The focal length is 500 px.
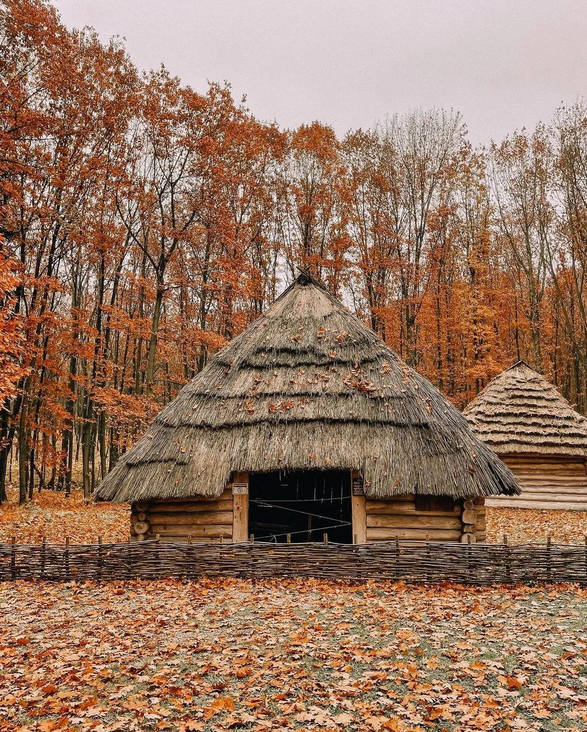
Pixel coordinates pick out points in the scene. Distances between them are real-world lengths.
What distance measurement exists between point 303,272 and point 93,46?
1423cm

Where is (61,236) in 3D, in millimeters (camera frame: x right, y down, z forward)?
(-9271, -5175, 19825)

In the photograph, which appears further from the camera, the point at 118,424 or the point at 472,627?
the point at 118,424

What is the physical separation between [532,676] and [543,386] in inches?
748

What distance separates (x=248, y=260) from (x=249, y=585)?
20.8 m

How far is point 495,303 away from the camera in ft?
103

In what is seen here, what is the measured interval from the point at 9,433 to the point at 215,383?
1171cm

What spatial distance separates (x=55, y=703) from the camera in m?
4.85

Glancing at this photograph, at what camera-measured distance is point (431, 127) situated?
28.0 metres

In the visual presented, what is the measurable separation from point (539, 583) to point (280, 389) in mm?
6603

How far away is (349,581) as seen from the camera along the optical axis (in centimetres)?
924

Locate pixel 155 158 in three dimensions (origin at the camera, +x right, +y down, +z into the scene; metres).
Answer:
(-5.80, -8.73, 20.86)

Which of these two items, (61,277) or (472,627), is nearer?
(472,627)

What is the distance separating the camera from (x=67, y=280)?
25.7 m

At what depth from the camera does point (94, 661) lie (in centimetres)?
593

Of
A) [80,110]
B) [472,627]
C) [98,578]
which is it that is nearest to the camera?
[472,627]

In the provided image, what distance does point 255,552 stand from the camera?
9582 mm

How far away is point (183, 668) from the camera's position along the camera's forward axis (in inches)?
222

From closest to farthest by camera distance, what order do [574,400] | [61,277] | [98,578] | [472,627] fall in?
[472,627], [98,578], [61,277], [574,400]

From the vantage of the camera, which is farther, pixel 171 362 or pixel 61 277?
pixel 171 362

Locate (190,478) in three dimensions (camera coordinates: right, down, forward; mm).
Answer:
(-2251, 2475, 10861)

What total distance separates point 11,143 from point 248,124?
442 inches

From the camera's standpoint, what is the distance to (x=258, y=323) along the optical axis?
14.4m
